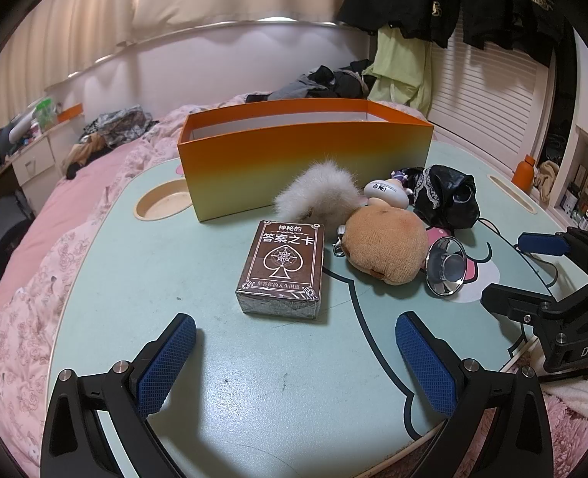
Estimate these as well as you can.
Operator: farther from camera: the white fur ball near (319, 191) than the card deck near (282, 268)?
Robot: Yep
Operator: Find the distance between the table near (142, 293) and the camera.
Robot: 123 mm
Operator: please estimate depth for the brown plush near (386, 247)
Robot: 114 mm
